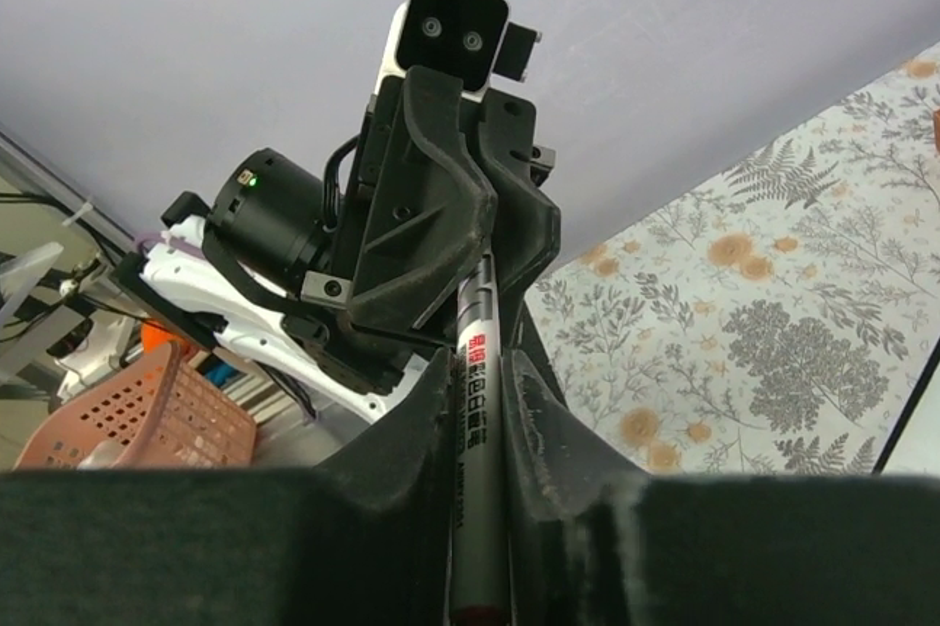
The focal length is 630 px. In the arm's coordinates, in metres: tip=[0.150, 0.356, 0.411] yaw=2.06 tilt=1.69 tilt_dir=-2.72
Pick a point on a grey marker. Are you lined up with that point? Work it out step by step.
Grey marker: at (480, 350)
Spot straight below the gripper: (483, 361)
Error right in the image ≈ 0.007 m
Error up in the image ≈ -0.010 m
Image right, in the arm's axes = (cos(yaw), sin(yaw)) = (cos(2.06), sin(2.06)) = (-0.470, 0.883)
Image up, in the arm's axes = (-sin(yaw), cos(yaw)) = (-0.883, -0.470)
Move = error right · image right + error up · image up = 0.007 · (-0.470, 0.883) + (-0.010) · (-0.883, -0.470) = (0.006, 0.011) m
Goal = tip + move = (0.150, 0.356) + (0.006, 0.011) = (0.156, 0.367) m
Length of the move = √(0.006² + 0.011²) = 0.013 m
Lined up (within 0.02 m)? 0.013 < 0.02, so yes
